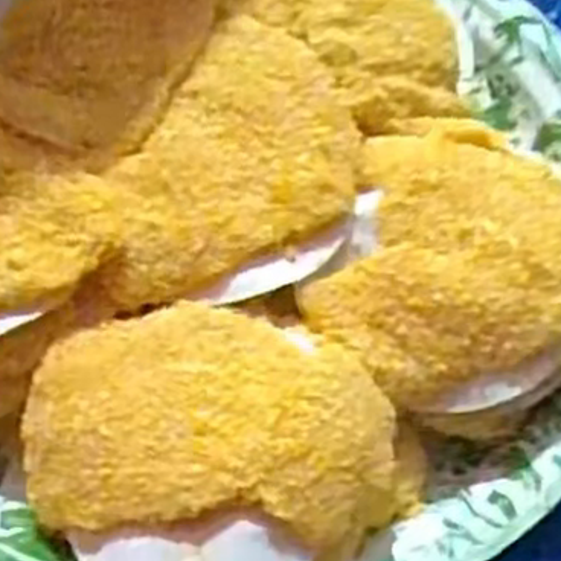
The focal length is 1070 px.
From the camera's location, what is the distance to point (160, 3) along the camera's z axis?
0.491 meters

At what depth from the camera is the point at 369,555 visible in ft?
1.393

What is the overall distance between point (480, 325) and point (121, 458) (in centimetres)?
14.9

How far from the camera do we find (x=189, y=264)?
428 millimetres

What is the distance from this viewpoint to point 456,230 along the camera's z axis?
442mm

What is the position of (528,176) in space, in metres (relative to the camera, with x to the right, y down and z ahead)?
(0.106, -0.044, 0.470)

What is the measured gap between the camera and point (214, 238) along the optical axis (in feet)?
1.393

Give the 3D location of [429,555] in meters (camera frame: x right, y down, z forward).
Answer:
(0.059, 0.108, 0.419)

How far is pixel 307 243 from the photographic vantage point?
436 mm

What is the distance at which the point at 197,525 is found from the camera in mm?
387

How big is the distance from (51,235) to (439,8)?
21.4 cm

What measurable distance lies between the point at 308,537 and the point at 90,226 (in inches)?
5.85

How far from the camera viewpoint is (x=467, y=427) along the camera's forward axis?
0.457 meters

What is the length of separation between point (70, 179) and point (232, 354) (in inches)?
3.92

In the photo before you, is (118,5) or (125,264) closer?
(125,264)

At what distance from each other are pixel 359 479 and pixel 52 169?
0.573 feet

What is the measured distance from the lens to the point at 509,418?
1.504 ft

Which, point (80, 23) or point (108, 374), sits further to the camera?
point (80, 23)

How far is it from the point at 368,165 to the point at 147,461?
155mm

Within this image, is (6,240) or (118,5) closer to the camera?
(6,240)

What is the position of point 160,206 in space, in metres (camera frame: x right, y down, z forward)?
(-0.048, -0.030, 0.434)
